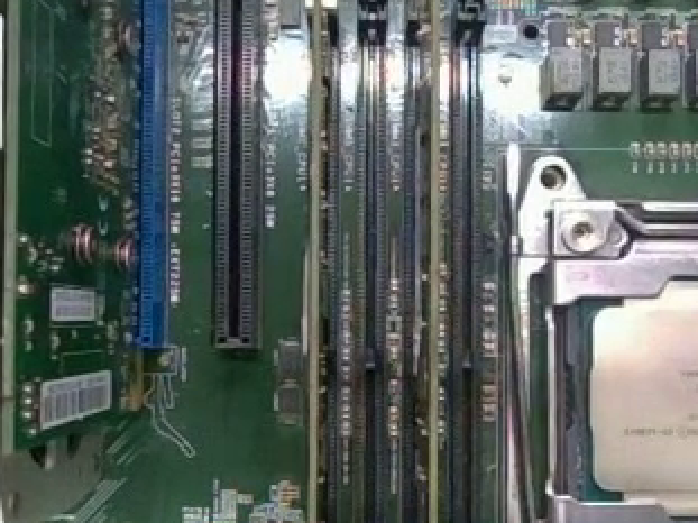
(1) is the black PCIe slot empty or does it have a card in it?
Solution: The black PCIe slot is empty.
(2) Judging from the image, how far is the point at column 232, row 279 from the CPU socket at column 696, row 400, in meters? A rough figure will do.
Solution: 0.10 m
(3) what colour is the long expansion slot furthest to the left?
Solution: blue
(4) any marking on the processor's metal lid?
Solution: faint printed text
